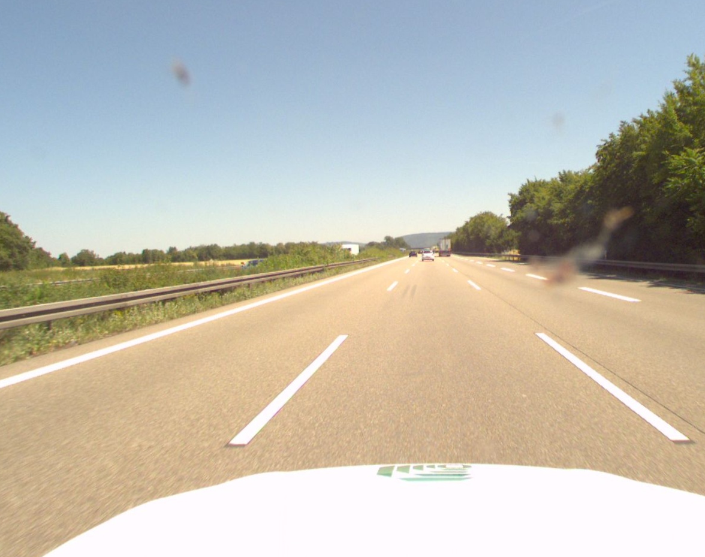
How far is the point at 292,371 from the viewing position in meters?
7.78

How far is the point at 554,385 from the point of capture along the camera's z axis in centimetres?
627

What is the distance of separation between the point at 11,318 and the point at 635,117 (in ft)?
101

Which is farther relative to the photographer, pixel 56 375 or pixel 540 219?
pixel 540 219

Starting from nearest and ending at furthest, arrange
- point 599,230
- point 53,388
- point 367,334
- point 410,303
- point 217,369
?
point 53,388 → point 217,369 → point 367,334 → point 410,303 → point 599,230

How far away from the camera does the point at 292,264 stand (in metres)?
30.7

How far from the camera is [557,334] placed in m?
9.82

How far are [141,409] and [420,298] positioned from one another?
13.1m

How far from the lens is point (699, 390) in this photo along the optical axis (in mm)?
5802

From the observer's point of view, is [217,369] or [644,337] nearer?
[217,369]

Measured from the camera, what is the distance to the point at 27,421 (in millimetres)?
5840

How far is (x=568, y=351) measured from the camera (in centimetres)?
821

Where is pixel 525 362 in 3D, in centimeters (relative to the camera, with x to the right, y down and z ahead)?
(234, 110, 761)

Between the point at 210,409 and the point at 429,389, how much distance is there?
226 cm

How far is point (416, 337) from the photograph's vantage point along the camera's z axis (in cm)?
1021

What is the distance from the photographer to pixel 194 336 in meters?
11.2

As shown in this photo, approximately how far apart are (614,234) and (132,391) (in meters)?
38.6

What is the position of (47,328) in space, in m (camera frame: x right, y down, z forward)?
(-5.40, 0.86, 11.27)

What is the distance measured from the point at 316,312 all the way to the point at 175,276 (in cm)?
466

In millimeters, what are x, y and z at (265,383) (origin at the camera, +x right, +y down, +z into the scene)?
(-954, 1184, 6982)

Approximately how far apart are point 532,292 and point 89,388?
623 inches

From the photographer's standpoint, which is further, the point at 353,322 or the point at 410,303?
the point at 410,303

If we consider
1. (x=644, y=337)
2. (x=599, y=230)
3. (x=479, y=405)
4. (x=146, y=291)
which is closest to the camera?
(x=479, y=405)
